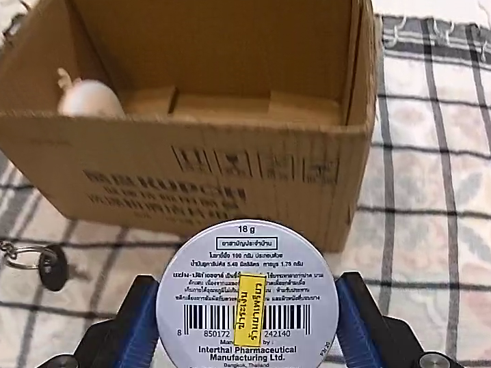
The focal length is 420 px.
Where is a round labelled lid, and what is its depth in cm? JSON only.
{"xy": [245, 298], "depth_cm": 10.6}
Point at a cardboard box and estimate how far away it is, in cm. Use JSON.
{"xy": [241, 67], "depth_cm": 35.3}
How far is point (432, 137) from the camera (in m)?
0.350
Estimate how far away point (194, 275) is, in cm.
10.7
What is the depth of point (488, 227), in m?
0.297
